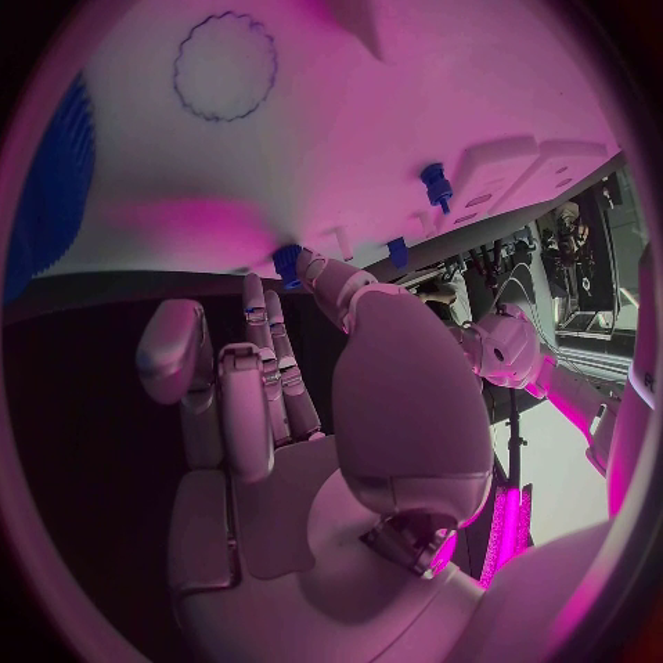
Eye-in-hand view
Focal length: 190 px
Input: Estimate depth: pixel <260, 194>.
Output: ~0.067 meters
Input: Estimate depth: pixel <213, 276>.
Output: ~0.114 meters
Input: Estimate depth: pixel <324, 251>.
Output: ~0.156 meters
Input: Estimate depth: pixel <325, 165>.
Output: ~0.065 meters
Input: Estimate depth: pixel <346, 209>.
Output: ~0.104 meters
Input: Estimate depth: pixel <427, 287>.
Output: ~1.546 meters
